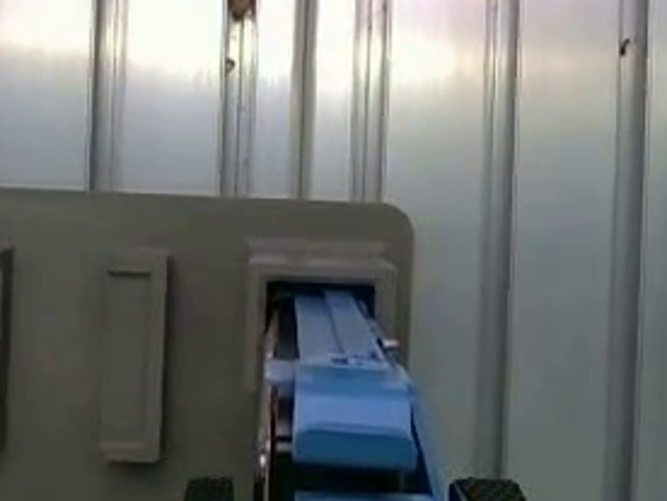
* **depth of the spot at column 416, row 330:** 294 mm
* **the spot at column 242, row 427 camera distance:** 285 mm
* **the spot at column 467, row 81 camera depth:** 290 mm
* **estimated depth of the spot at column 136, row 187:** 287 mm
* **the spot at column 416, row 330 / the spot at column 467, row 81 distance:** 77 mm
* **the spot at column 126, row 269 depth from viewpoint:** 272 mm
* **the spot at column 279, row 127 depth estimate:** 288 mm
